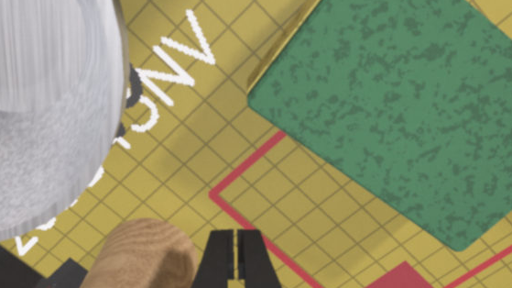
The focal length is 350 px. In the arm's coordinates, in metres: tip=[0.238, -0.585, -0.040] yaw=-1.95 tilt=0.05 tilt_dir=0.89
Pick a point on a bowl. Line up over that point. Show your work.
Bowl: pixel (21, 58)
Going straight down, the gripper lands at: (237, 192)
Offset right in the picture ≈ -0.072 m
Offset up in the picture ≈ 0.053 m
Picture right, in the arm's axes = (cos(yaw), sin(yaw)) = (cos(-1.95), sin(-1.95)) = (-0.370, -0.929)
Picture up, in the arm's axes = (-sin(yaw), cos(yaw)) = (0.929, -0.370)
Move = offset right × picture right + offset up × picture up = -0.072 × (-0.370, -0.929) + 0.053 × (0.929, -0.370) = (0.076, 0.047) m
Goal = tip + move = (0.238, -0.585) + (0.076, 0.047) = (0.314, -0.538) m
Distance to move = √(0.076² + 0.047²) = 0.089 m
Lined up before moving (within 0.02 m)? 0.089 ≥ 0.02, so no
